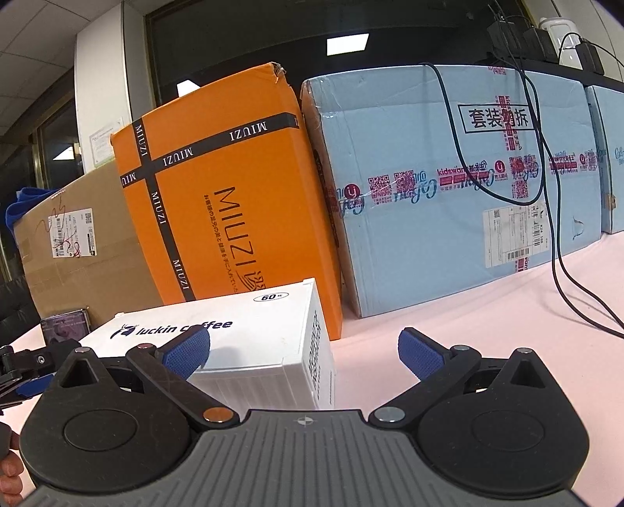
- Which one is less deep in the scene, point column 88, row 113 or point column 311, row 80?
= point column 311, row 80
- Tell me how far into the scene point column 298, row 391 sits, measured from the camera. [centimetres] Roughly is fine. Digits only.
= 13
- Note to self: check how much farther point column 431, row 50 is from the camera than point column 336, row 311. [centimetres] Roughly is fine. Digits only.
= 212
